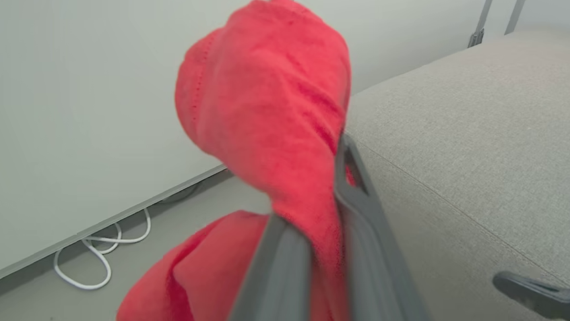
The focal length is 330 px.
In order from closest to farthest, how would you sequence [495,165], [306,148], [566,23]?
[306,148], [495,165], [566,23]

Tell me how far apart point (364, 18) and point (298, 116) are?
3.080 feet

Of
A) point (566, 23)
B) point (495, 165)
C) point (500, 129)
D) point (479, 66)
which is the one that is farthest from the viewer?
point (566, 23)

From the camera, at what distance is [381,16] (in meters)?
0.94

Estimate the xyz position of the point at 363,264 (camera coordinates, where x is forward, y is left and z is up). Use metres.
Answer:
(0.063, -0.015, -0.019)

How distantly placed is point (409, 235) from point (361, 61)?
68.1 cm

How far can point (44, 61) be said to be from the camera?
53.7cm

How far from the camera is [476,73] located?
25.33 inches

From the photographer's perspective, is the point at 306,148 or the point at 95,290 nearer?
the point at 306,148

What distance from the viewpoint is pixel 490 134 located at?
48.0cm

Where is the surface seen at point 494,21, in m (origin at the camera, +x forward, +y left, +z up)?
(1.302, -0.940, 0.623)

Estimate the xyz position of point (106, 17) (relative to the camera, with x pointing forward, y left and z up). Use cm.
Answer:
(55.1, 28.8, 23.2)

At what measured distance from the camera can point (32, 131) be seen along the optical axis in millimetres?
586

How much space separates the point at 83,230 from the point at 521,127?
85.6 cm

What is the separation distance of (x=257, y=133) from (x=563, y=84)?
799 mm

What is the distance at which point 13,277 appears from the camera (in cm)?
75.8

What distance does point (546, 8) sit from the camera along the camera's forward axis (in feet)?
3.53

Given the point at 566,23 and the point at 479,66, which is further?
the point at 566,23

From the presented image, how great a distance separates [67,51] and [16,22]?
0.239 ft

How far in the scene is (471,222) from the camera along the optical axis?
1.308 ft

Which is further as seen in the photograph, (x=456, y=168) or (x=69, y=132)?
(x=69, y=132)

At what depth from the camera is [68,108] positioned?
598 mm
